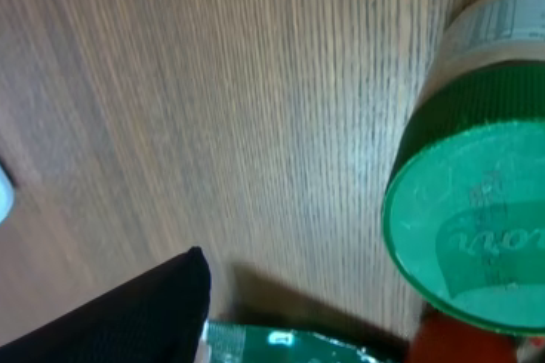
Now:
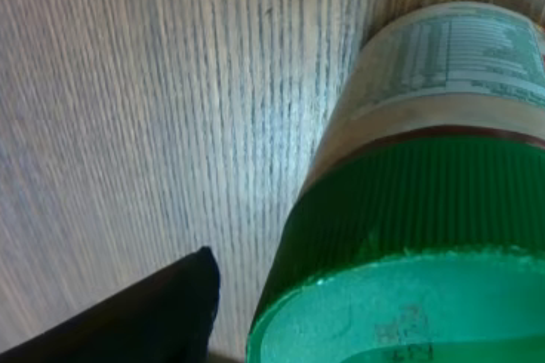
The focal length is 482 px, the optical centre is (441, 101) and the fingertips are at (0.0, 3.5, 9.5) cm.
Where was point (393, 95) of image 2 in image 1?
[473, 47]
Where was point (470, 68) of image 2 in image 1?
[529, 26]
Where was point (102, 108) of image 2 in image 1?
[249, 90]
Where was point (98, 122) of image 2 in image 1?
[245, 100]
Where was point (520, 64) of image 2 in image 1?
out of view
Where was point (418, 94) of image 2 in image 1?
[491, 43]
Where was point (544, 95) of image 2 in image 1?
out of view
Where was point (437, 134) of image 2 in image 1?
[504, 64]
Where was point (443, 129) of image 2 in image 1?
[509, 61]
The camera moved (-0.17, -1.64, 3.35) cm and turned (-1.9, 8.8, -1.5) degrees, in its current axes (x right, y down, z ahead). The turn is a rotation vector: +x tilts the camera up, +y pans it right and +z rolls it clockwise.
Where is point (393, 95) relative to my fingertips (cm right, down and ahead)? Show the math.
Same point in image 1: (473, 47)
Lens distortion: small
Corrected for the turn = (473, 47) rotated by (1.9, -8.8, 1.5) degrees = (400, 31)
Disparity in y = 31 - 95 = -64 px
Pixels from centre = 31 - 101 = -70 px
Depth = (focal length * move down - pixels from centre * move ahead) / disparity = (482 * (-1.64) - (-70) * 3.35) / (-64) = (-790.48 - (-234.5)) / (-64) = -555.98 / (-64) = 8.7 cm
Right of the camera = (x - centre x) * depth / focal length = (393 - 441) * 8.7 / 482 = -0.9 cm
Down from the camera = (y - centre y) * depth / focal length = (95 - 101) * 8.7 / 482 = -0.1 cm
From the fingertips = (right, down, depth) - fingertips = (-0.9, -0.1, 8.7) - (0.0, 3.5, 9.5) = (-0.9, -3.6, -0.8) cm
Would the fingertips close on that exact spot? no
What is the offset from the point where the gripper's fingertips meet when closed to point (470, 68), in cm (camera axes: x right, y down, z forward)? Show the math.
Same point in image 1: (529, 26)
Lens distortion: small
Corrected for the turn = (529, 26) rotated by (1.9, -8.8, 1.5) degrees = (456, 12)
Disparity in y = 12 - 68 = -56 px
Pixels from centre = 12 - 101 = -89 px
Depth = (focal length * move down - pixels from centre * move ahead) / disparity = (482 * (-1.64) - (-89) * 3.35) / (-56) = (-790.48 - (-298.15)) / (-56) = -492.33 / (-56) = 8.8 cm
Right of the camera = (x - centre x) * depth / focal length = (470 - 441) * 8.8 / 482 = 0.5 cm
Down from the camera = (y - centre y) * depth / focal length = (68 - 101) * 8.8 / 482 = -0.6 cm
From the fingertips = (right, down, depth) - fingertips = (0.5, -0.6, 8.8) - (0.0, 3.5, 9.5) = (0.5, -4.1, -0.7) cm
Would the fingertips close on that exact spot? no
